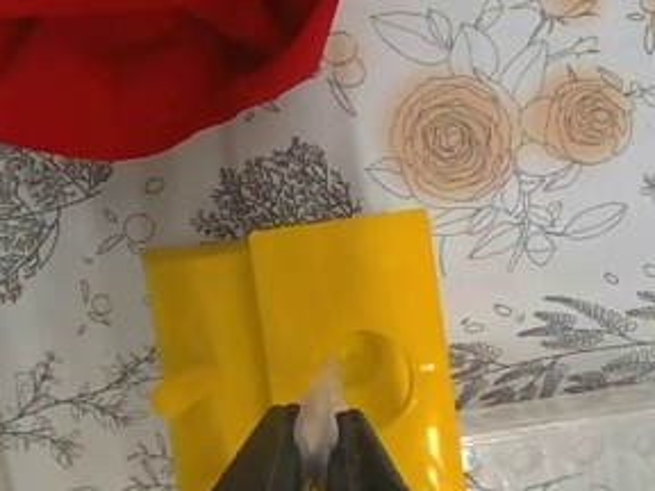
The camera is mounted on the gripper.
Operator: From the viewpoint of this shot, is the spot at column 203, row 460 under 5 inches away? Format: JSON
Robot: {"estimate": false}
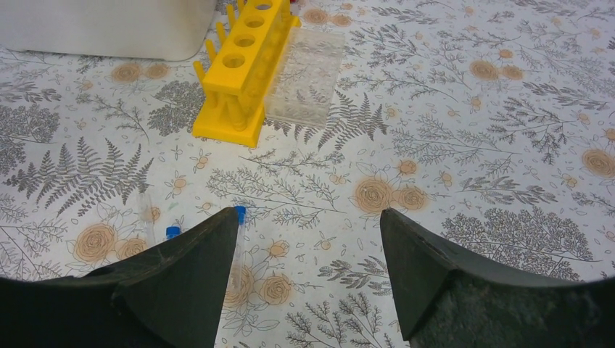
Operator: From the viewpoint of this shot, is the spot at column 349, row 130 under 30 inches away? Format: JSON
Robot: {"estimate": true}
